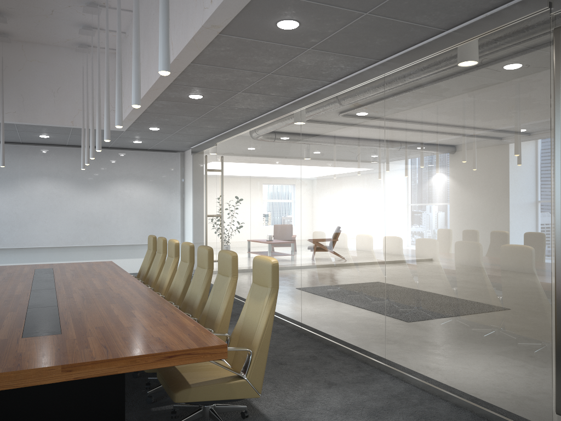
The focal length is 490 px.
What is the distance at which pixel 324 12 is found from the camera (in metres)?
4.14

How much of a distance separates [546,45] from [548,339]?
2.24 meters

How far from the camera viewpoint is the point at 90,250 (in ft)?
41.1

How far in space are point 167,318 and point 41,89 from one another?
695cm

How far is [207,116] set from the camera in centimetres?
859

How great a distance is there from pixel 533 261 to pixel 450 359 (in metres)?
1.33

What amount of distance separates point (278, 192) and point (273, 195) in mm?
216

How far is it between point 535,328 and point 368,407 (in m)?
1.63

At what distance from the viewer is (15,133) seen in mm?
10356

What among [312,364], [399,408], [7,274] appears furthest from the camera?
[7,274]

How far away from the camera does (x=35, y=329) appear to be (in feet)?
12.4

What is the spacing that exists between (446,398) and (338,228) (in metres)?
2.47

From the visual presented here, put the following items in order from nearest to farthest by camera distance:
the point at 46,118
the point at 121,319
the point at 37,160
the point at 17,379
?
the point at 17,379, the point at 121,319, the point at 46,118, the point at 37,160

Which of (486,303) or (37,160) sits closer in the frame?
(486,303)

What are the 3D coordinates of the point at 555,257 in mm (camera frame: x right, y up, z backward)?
(1946, -332, -3441)

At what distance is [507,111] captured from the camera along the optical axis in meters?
4.02

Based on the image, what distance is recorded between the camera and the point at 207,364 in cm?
433

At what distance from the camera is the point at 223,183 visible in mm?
10430

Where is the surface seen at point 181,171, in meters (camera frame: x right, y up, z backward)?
(-2.76, 1.08, -13.58)

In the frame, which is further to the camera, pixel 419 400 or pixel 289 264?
pixel 289 264

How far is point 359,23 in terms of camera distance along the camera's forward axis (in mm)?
4395

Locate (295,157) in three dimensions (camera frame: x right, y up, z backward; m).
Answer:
(0.22, 0.82, -7.45)

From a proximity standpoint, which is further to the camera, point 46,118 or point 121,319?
point 46,118
